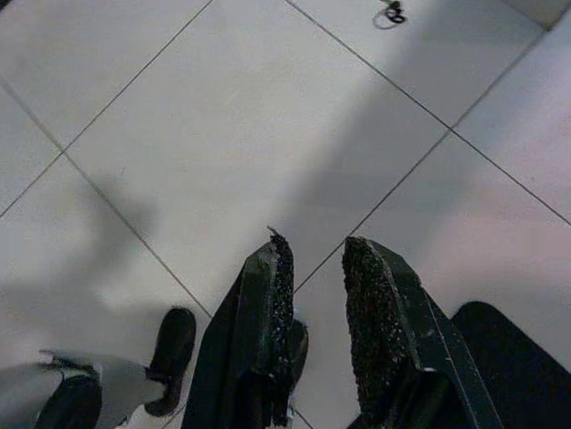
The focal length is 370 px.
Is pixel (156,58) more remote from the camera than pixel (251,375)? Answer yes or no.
Yes.

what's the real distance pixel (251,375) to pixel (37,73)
1030 mm.

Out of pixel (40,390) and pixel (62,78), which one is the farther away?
Pixel (62,78).

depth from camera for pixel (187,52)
810 mm.

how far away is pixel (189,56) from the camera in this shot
808 mm.

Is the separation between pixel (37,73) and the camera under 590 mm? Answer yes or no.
No.

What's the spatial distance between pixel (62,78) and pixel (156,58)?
224 mm.

